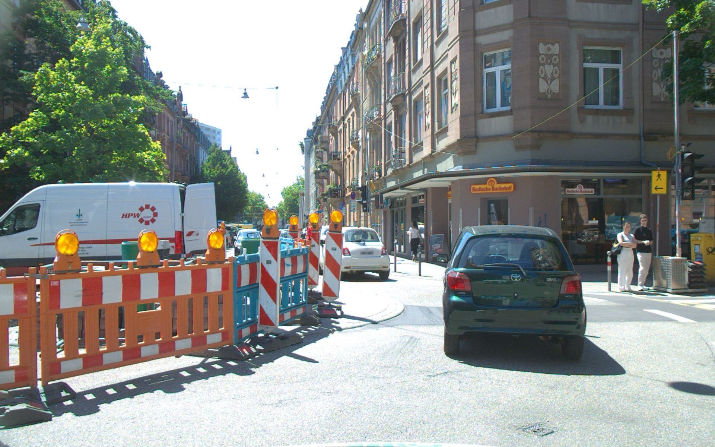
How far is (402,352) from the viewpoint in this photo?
23.6 feet

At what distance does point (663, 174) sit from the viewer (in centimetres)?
1702

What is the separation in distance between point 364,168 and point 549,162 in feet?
103

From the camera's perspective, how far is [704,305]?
11.8 metres

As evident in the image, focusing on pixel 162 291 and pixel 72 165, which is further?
pixel 72 165

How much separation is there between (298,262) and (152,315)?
2.02 metres

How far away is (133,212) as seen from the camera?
15.9 meters

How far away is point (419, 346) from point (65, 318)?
456cm

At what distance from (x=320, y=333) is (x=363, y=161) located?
4211 cm

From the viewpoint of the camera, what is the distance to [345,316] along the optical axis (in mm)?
9714

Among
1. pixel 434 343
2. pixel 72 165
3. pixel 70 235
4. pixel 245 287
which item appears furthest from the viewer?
pixel 72 165

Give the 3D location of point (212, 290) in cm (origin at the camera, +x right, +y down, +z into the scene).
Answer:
(-172, 76, 685)

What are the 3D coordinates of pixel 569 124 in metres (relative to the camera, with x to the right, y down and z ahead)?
(6.69, -2.95, 19.53)

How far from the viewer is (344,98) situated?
65558mm

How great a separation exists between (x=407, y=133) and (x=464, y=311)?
85.3 ft

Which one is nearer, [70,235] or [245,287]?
[245,287]

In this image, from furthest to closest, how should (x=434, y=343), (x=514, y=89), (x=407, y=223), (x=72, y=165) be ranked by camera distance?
(x=407, y=223) → (x=72, y=165) → (x=514, y=89) → (x=434, y=343)

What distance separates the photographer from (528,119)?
64.1 ft

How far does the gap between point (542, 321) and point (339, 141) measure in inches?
2652

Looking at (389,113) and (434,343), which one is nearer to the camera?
(434,343)

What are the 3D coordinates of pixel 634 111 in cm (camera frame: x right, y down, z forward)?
(897, -343, 1991)

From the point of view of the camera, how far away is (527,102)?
774 inches

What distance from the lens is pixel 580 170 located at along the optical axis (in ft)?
60.3
